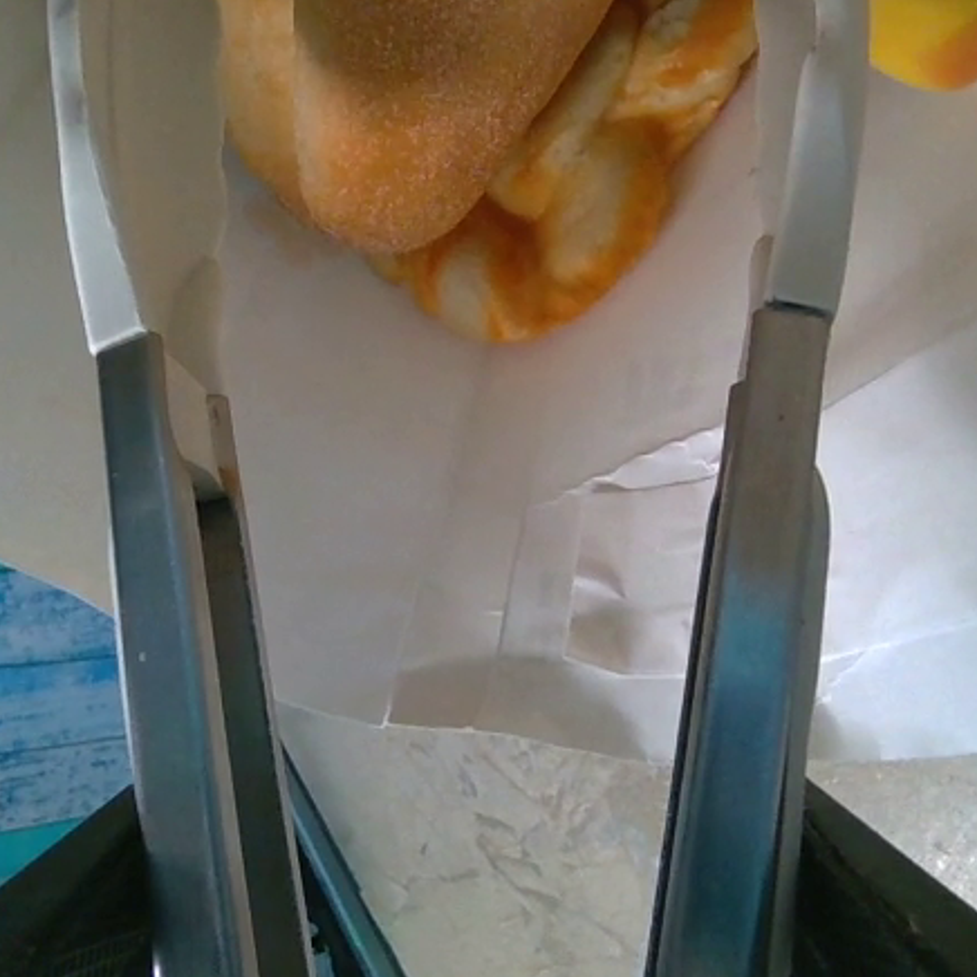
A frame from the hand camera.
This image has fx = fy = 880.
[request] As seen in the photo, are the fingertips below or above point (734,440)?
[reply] below
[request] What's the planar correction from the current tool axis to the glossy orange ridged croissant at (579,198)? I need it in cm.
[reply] right by 2.1 cm and up by 4.6 cm
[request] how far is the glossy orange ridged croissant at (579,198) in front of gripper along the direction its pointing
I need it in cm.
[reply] 10.4 cm
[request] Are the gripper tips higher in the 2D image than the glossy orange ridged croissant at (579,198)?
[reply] no
